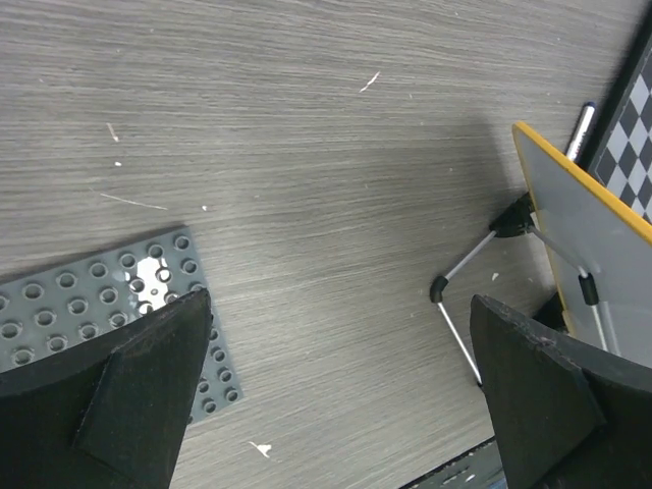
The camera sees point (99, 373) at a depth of 0.08 metres.
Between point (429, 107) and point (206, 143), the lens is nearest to point (206, 143).
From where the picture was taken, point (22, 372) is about 0.08 metres away.
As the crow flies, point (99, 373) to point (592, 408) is 0.09 metres.
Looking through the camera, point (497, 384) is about 0.12 metres away.
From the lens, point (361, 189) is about 0.35 metres away.
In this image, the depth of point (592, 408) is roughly 0.07 metres.
